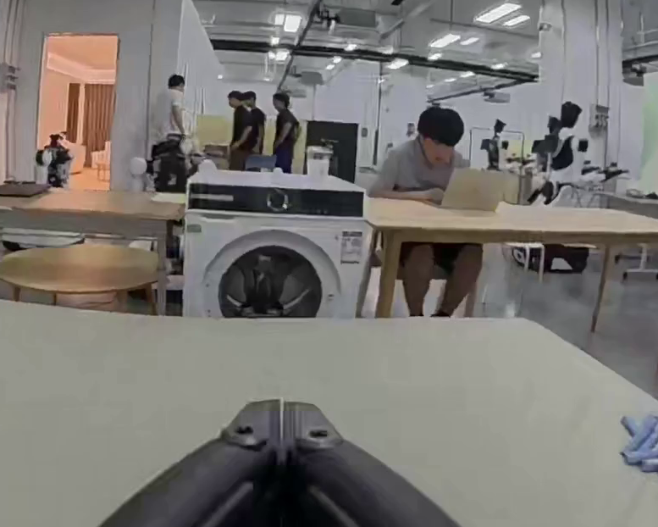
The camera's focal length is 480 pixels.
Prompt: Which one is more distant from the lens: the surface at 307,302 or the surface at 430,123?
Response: the surface at 430,123

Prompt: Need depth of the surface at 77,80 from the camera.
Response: 5.70 meters

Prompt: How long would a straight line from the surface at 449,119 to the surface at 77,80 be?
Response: 5.63 meters

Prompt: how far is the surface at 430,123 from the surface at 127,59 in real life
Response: 5.01 meters

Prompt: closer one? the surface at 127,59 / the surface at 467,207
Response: the surface at 467,207

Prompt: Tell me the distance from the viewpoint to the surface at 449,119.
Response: 2.25 meters

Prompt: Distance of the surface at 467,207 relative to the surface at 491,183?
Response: 0.15 meters

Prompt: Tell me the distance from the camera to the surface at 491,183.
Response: 2.06 meters

